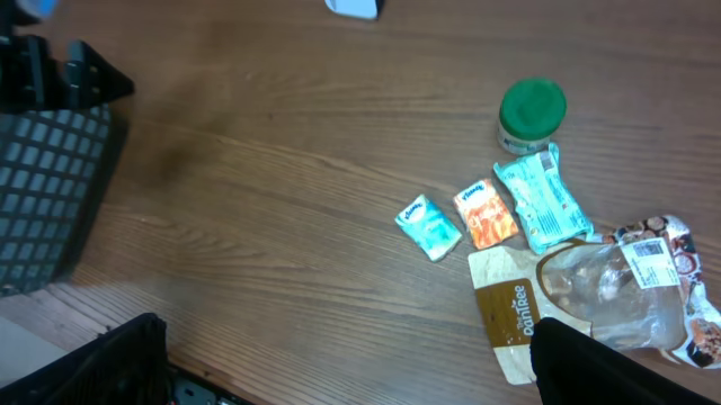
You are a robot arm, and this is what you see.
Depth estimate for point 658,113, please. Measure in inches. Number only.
16.8
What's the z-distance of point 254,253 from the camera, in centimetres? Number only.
55.1
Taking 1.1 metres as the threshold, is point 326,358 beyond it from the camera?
nope
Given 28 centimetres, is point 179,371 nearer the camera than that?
nope
